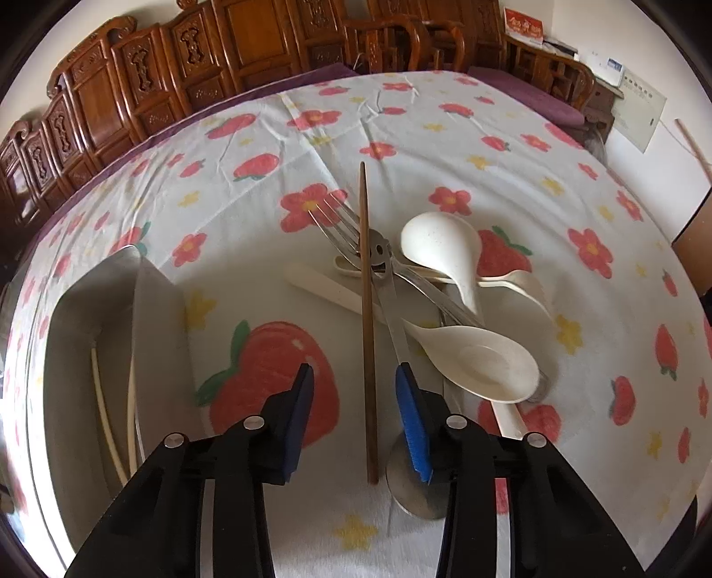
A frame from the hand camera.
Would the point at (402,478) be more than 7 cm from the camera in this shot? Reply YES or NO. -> YES
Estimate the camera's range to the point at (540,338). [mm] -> 140 mm, roughly.
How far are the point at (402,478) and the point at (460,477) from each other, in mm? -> Straight line: 68 mm.
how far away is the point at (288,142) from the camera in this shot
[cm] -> Depth: 26.0 cm.
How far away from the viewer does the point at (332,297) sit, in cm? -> Roughly 16.3 cm.
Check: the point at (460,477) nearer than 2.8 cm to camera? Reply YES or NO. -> NO
